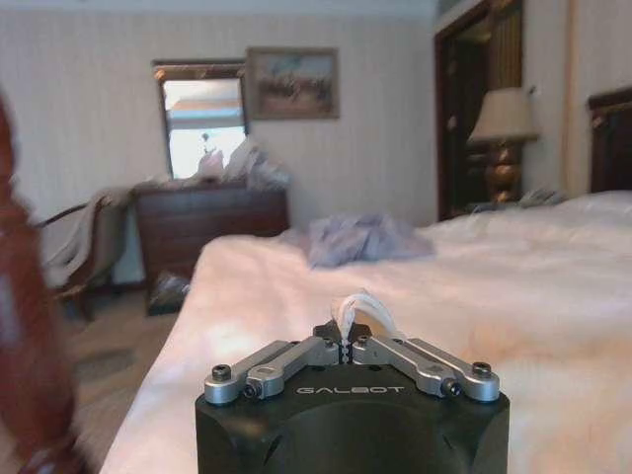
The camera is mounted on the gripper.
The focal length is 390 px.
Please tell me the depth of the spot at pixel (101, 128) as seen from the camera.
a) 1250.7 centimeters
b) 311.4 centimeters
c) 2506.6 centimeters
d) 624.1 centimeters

b) 311.4 centimeters

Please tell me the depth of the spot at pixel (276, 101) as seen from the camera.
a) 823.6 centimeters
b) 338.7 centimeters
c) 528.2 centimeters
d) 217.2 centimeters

b) 338.7 centimeters

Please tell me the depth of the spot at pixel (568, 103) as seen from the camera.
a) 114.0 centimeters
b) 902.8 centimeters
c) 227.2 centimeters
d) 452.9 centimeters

c) 227.2 centimeters

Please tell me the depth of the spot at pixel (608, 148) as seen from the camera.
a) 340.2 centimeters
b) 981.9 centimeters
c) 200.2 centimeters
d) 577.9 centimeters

c) 200.2 centimeters

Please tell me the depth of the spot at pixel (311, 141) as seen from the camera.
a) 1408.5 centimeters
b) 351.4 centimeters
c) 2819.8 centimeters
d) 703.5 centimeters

b) 351.4 centimeters

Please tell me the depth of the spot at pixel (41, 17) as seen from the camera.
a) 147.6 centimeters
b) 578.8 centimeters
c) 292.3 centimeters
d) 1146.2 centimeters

c) 292.3 centimeters

